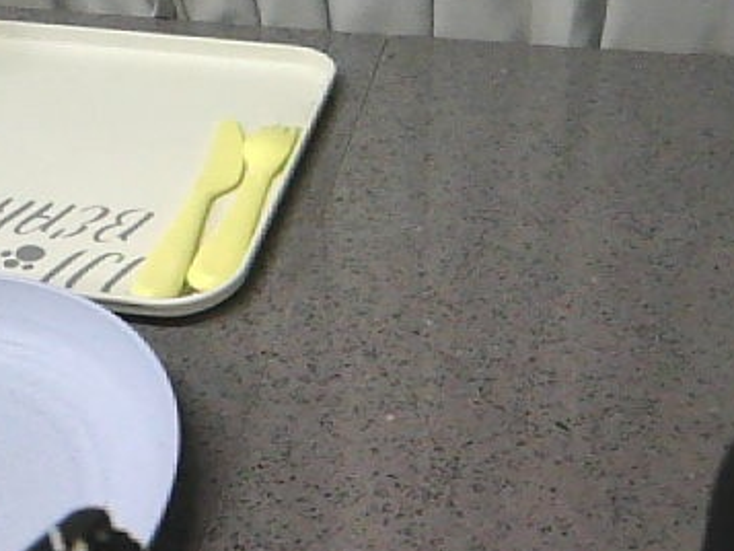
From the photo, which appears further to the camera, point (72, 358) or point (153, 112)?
point (153, 112)

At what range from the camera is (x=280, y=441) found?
1.265 feet

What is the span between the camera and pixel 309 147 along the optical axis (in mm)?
566

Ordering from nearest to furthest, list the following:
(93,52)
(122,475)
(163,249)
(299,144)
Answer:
(122,475) → (163,249) → (299,144) → (93,52)

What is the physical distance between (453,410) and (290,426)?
0.210 feet

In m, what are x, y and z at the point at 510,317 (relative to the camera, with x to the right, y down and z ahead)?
(0.064, 0.019, 0.445)

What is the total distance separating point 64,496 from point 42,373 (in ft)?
0.206

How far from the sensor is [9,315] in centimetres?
41.6

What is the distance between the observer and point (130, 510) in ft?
1.106

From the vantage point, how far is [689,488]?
0.366m

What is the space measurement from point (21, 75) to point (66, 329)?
0.280 meters

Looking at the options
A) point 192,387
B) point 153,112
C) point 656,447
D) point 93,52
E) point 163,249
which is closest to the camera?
point 656,447

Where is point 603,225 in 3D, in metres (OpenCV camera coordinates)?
(0.118, -0.025, 0.502)

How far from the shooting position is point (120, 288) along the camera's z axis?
1.498ft

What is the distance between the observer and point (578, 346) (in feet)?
1.408

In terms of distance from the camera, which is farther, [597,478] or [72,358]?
[72,358]

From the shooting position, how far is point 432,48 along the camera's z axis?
66.8 cm

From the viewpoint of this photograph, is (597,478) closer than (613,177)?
Yes

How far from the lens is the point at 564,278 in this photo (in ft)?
1.536

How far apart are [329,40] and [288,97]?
0.307 feet

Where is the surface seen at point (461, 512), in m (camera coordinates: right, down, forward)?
(0.034, 0.084, 0.357)

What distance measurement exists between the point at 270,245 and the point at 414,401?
0.127 meters

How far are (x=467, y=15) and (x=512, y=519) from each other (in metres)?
0.415
